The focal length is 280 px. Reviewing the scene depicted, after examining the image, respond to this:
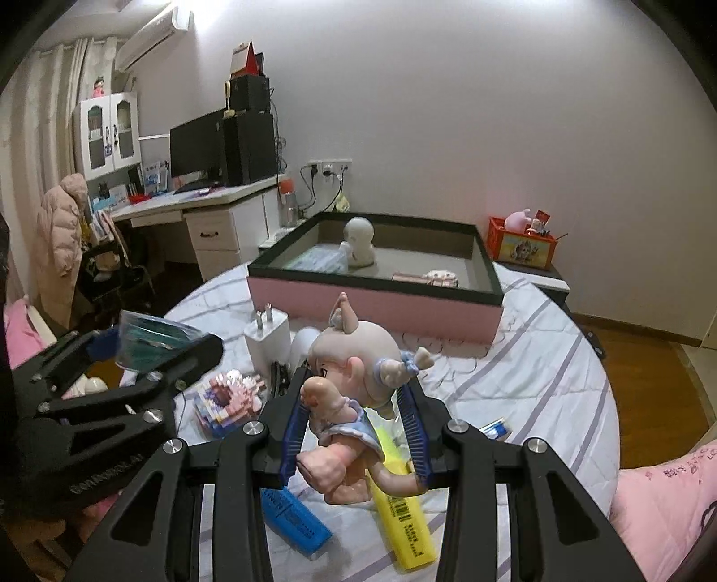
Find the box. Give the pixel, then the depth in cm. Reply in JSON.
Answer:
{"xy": [377, 300], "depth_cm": 27.4}

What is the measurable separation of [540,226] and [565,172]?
1.159 feet

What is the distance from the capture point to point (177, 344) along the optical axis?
0.376 ft

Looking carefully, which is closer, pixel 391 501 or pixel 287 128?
pixel 391 501

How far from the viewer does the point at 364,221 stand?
1.243ft

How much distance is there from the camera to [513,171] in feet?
3.541

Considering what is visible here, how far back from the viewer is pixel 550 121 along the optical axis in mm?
855

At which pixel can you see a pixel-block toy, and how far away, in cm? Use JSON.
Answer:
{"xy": [229, 396], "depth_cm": 19.3}

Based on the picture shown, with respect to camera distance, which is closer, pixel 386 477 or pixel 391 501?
pixel 386 477

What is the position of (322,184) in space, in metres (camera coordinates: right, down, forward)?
(-0.163, -0.657, 1.380)

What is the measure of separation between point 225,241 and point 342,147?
2.462ft

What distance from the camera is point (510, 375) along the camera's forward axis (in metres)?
0.223

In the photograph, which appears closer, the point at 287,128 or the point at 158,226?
the point at 287,128

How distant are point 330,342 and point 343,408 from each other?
27mm

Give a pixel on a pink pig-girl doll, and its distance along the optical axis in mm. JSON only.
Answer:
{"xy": [354, 381], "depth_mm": 96}

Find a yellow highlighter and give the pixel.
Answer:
(406,497)

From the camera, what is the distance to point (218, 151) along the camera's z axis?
1.235m

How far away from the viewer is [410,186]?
1.286 metres

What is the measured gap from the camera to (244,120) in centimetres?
99.3

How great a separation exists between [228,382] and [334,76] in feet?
4.863

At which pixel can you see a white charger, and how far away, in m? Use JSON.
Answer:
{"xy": [267, 338], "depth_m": 0.219}

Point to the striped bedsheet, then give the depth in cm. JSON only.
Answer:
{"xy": [538, 358], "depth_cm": 23.6}

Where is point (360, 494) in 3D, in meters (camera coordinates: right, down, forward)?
(0.003, 0.065, 0.079)
